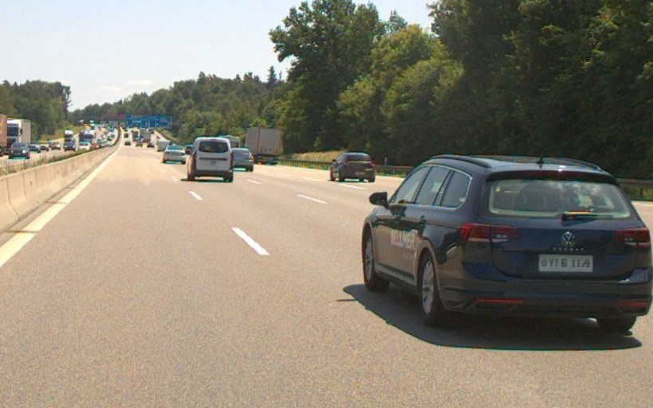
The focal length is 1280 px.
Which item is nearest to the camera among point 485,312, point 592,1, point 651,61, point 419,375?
point 419,375

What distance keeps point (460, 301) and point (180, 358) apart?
242 centimetres

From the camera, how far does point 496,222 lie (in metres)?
9.91

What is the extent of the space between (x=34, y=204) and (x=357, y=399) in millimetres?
20306

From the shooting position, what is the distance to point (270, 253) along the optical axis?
60.9 feet

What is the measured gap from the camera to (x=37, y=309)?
11682 millimetres

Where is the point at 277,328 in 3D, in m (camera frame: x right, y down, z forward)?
(-0.42, 1.01, 10.95)

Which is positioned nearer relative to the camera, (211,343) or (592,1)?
(211,343)

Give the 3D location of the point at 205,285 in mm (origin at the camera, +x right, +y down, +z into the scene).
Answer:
(-1340, 852, 14177)

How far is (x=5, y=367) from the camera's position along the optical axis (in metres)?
8.65

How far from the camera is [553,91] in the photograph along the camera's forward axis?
239 ft

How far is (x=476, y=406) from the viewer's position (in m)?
8.04

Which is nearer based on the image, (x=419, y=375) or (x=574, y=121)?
(x=419, y=375)

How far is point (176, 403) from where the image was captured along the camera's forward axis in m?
7.73

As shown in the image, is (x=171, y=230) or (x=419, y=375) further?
(x=171, y=230)

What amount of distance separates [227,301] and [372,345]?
287cm

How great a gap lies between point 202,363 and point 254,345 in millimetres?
985

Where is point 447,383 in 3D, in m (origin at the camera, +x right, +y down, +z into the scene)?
(0.78, 1.12, 8.66)

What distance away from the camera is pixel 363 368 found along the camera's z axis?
9.19 m

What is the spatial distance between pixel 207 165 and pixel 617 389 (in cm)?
4400

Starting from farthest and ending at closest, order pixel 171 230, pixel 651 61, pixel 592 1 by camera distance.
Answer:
pixel 592 1
pixel 651 61
pixel 171 230

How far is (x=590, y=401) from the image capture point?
835cm

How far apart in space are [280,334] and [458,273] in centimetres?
151
